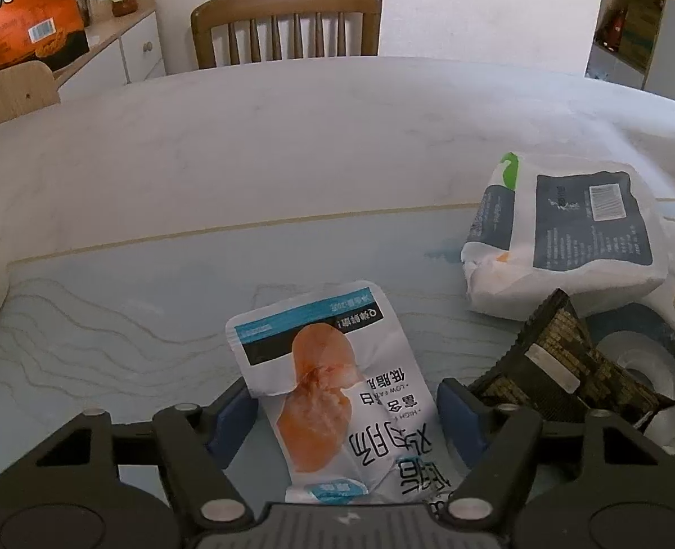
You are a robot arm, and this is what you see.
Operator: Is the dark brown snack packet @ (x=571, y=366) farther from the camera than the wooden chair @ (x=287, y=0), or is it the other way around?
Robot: wooden chair
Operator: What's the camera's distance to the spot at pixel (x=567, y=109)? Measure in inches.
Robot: 14.8
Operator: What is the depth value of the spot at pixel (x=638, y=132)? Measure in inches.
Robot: 14.1
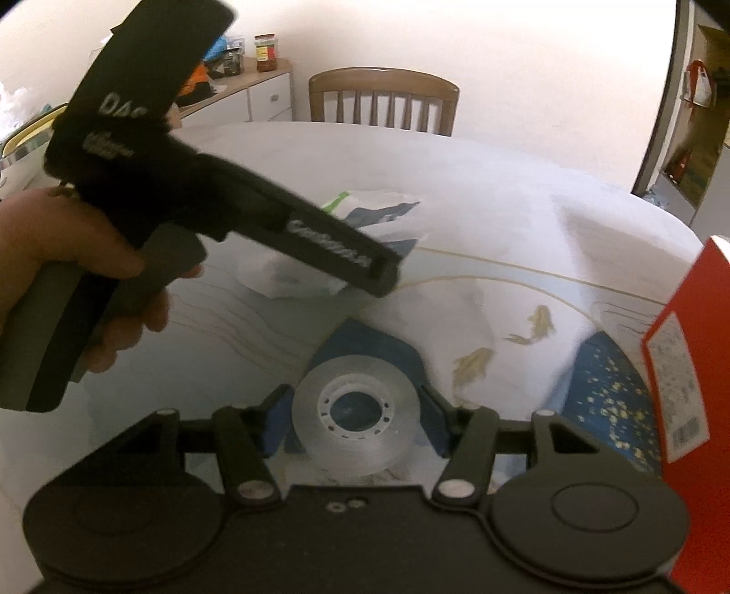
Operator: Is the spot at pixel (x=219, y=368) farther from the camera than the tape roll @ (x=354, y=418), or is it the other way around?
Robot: spot at pixel (x=219, y=368)
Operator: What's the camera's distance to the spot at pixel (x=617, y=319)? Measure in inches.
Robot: 8.3
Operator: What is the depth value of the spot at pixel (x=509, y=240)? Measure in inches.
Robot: 10.6
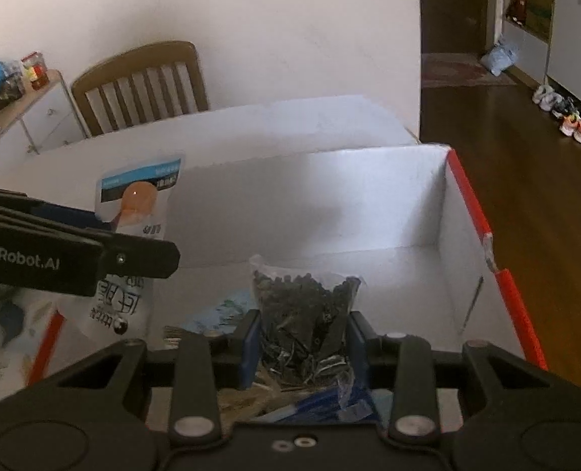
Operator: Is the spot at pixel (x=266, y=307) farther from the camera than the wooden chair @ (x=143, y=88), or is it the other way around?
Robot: wooden chair @ (x=143, y=88)
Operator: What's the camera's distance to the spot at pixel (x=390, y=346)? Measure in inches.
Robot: 3.7
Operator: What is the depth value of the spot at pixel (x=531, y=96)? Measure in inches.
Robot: 75.0
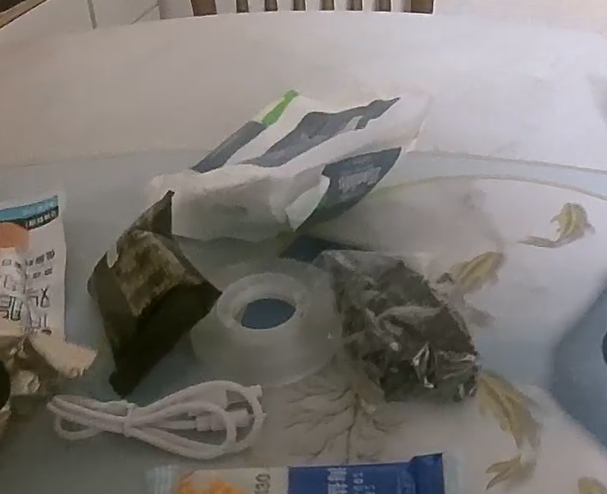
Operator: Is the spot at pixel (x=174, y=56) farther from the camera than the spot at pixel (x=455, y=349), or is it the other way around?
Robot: spot at pixel (x=174, y=56)
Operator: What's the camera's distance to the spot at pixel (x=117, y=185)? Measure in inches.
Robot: 13.0
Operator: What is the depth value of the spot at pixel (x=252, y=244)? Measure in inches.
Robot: 10.4
